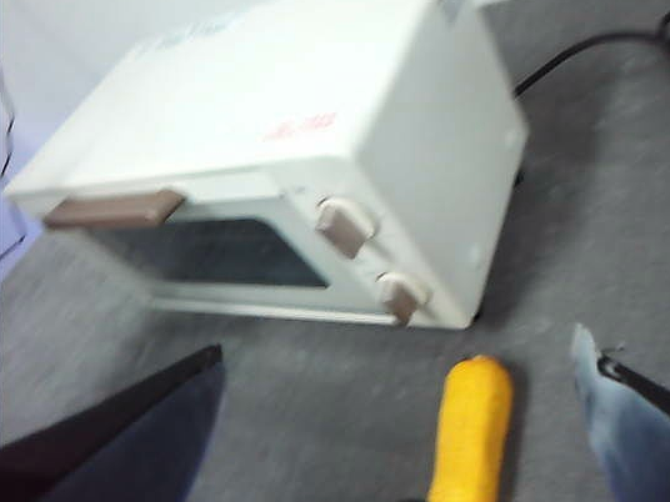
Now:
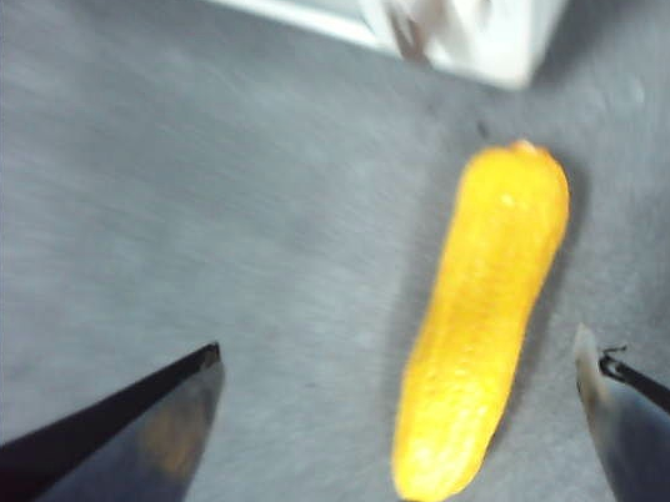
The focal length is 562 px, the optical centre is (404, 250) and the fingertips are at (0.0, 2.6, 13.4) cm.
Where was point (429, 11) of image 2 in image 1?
[400, 299]
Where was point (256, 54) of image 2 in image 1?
[339, 344]
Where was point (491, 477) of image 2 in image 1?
out of view
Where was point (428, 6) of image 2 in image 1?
[399, 297]
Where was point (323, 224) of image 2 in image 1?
[384, 429]
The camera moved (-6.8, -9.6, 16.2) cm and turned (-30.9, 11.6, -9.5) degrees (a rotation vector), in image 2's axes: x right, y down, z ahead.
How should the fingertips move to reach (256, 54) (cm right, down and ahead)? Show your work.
In image 1: (339, 344)
Lens distortion: small
With the camera's turn undone = (339, 344) rotated by (30.9, -11.6, 9.5) degrees = (219, 2)
Parallax in y = 2 − 54 = -52 px
Pixels from centre = 2 − 250 = -248 px
Depth = (focal length × move down − pixels from centre × move ahead) / parallax = (562 × (-9.6) − (-248) × 16.2) / (-52) = (-5395.2 − (-4017.6)) / (-52) = -1377.6 / (-52) = 26.5 cm
Right of the camera = (x − centre x) × depth / focal length = (256 − 404) × 26.5 / 562 = -7.0 cm
Down from the camera = (y − centre y) × depth / focal length = (54 − 250) × 26.5 / 562 = -9.2 cm
Offset = (right, down, depth) − fingertips = (-7.0, -9.2, 26.5) − (0.0, 2.6, 13.4) = (-7.0, -11.8, 13.1) cm
Would the fingertips close on that exact spot? no
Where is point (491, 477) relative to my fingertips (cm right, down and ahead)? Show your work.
In image 1: out of view, so can't triangulate
Estimated depth ≈ 21.5 cm
Right of the camera = (x − centre x) × depth / focal length = (491 − 404) × 21.5 / 562 = 3.3 cm
Down from the camera = (y − centre y) × depth / focal length = (477 − 250) × 21.5 / 562 = 8.7 cm
Offset = (right, down, depth) − fingertips = (3.3, 8.7, 21.5) − (0.0, 2.6, 13.4) = (3.3, 6.1, 8.1) cm
Would the fingertips close on that exact spot? no
